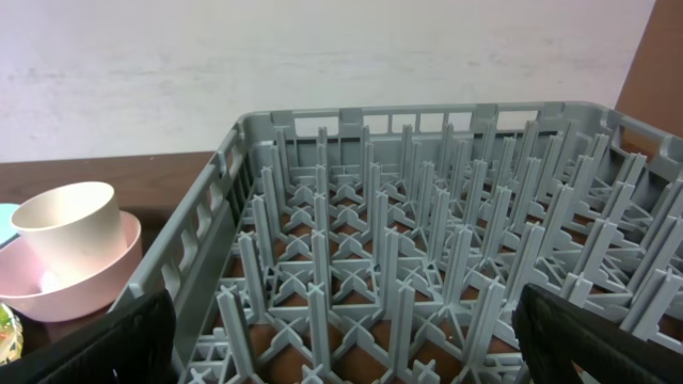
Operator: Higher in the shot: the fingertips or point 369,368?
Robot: the fingertips
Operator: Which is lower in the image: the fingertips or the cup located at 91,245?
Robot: the fingertips
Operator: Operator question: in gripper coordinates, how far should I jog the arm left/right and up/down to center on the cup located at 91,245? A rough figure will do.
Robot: left by 21cm and down by 9cm
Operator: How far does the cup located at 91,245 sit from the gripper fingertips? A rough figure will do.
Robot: 29cm
